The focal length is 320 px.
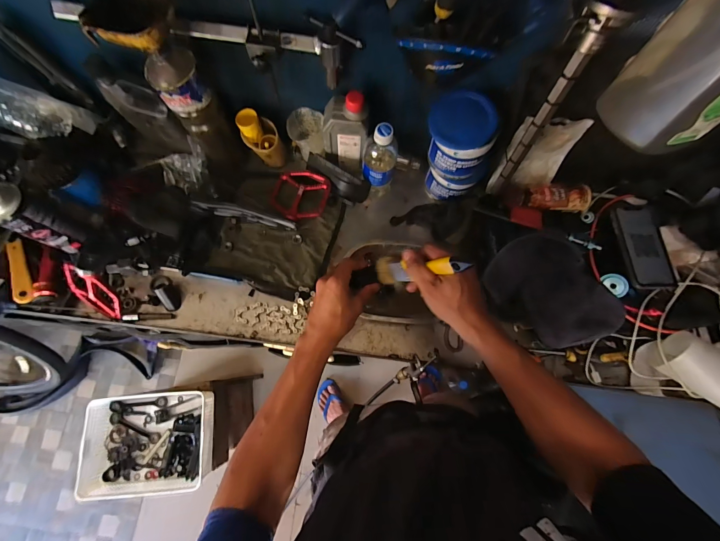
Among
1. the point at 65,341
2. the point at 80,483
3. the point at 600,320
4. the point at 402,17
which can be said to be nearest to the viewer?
the point at 402,17

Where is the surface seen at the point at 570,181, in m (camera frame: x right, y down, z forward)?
(0.429, -0.182, 0.644)

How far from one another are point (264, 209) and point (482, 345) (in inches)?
18.33

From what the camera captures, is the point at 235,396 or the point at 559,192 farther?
the point at 235,396

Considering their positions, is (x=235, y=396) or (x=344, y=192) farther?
(x=235, y=396)

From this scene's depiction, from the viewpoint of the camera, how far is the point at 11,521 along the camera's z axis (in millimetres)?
1215

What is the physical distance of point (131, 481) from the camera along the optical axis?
89.6 cm

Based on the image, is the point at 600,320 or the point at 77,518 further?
the point at 77,518

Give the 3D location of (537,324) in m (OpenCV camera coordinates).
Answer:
(0.295, 0.089, 0.524)

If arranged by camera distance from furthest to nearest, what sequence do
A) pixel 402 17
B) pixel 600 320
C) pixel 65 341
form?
pixel 65 341 > pixel 600 320 > pixel 402 17

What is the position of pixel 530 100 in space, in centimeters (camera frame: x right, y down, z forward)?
(24.9, -24.8, 46.2)

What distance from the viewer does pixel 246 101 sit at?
1.957 ft

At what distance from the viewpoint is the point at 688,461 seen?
22.95 inches

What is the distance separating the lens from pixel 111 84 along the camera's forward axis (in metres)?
0.512

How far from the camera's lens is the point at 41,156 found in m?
0.524

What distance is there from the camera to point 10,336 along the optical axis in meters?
1.014

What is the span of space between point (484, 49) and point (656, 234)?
43.2 centimetres

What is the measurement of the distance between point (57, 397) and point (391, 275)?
1.656 meters

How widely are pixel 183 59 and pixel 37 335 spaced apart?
5.046 feet

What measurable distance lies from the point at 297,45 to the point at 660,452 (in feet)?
3.247

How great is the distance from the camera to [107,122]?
0.640 metres

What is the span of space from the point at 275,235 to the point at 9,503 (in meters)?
1.675

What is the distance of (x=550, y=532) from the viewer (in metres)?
0.216
